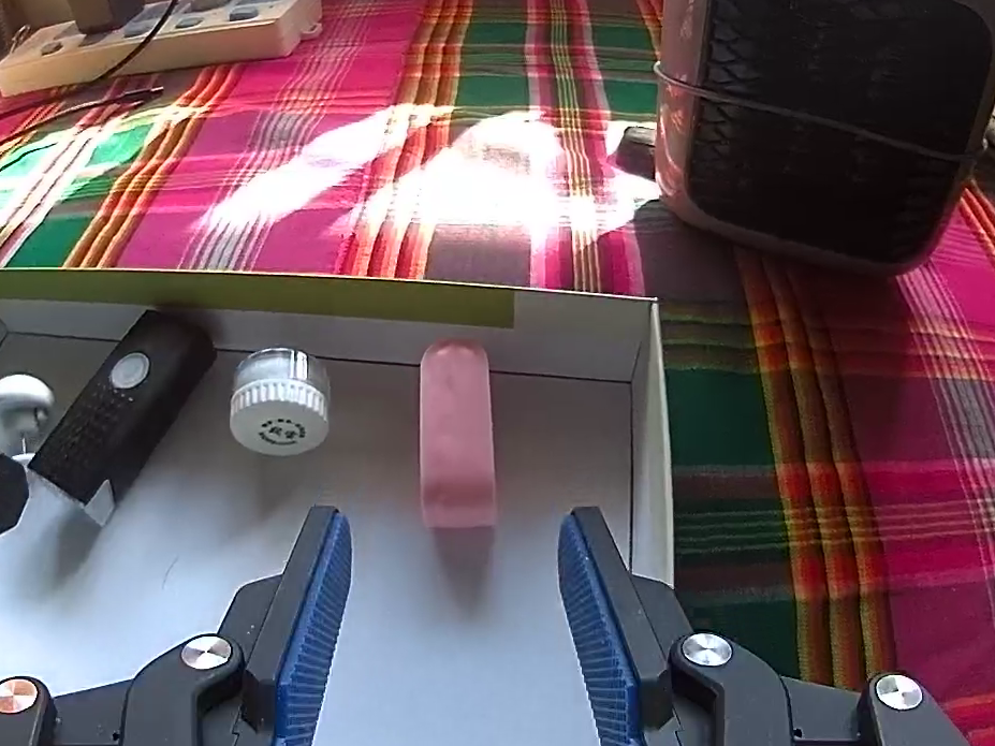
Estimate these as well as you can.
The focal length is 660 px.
Operator: If this photo were printed on thin paper and held up to a light, would the white round cap located at (279,399) look to the right or left of the white mushroom-shaped knob when seen from the front?
Robot: Right.
Operator: Would the right arm have the shorter reach to the white mushroom-shaped knob, if arms stood at the photo's left and right edges?
Robot: No.
